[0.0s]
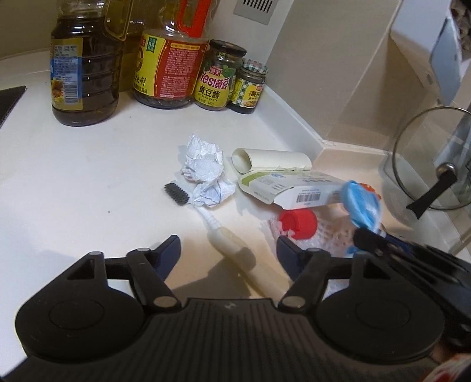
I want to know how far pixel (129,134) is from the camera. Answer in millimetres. roughly 269 mm
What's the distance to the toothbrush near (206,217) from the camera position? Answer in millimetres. roughly 217 mm
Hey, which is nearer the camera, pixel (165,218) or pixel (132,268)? pixel (132,268)
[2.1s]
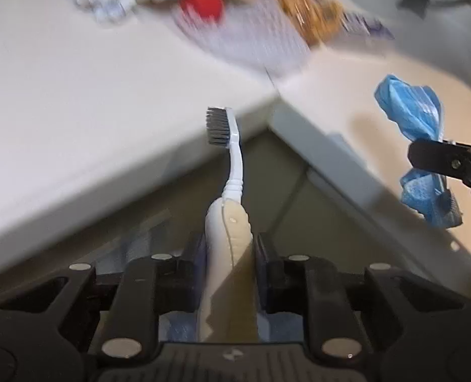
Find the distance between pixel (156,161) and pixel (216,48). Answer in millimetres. roughly 139 mm
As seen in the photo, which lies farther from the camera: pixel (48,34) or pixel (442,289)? pixel (48,34)
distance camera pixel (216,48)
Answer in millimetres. roughly 323 mm
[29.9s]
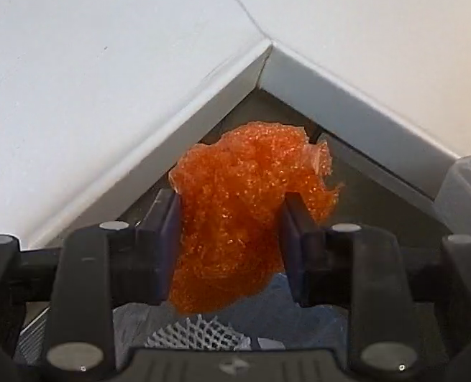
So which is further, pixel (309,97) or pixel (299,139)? pixel (309,97)
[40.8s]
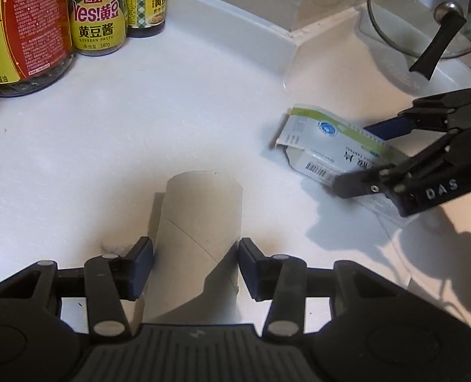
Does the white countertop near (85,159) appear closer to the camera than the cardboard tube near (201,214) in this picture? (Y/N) N
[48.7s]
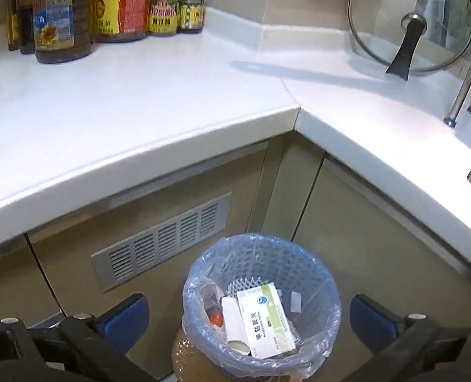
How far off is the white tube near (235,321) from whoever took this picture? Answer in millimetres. roughly 532 mm
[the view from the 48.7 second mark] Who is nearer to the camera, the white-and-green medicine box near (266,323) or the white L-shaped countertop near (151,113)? the white L-shaped countertop
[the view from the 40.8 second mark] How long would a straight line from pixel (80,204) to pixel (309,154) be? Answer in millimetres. roughly 175 mm
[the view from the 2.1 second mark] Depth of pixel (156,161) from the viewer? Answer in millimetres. roughly 244 mm
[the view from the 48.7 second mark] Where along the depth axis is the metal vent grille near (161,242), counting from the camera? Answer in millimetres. roughly 451 mm
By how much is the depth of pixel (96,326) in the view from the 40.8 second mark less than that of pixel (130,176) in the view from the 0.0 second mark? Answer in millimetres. 162 mm
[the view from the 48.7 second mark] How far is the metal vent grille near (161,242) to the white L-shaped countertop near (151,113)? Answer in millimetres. roughly 180 mm
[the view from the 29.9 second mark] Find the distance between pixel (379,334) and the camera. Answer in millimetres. roughly 72 mm
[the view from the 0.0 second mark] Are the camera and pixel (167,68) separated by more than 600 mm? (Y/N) N
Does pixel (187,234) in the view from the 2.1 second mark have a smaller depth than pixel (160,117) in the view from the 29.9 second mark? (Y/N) N
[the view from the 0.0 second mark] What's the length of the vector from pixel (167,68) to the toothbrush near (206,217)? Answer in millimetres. roughly 228 mm
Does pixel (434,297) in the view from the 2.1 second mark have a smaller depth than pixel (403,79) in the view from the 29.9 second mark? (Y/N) Y
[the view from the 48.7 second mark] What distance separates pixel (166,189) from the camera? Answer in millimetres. roughly 398 mm
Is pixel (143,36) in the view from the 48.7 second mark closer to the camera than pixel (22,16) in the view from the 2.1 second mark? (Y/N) N
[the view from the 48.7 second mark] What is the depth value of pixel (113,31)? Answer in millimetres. roughly 566 mm
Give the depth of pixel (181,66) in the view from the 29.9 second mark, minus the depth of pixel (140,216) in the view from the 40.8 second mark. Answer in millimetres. 103 mm
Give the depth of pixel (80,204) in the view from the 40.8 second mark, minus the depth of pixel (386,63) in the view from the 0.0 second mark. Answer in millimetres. -42 mm
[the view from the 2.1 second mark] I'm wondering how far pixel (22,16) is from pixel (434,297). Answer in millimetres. roughly 398 mm
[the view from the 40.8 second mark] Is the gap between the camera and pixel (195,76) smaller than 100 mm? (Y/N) N
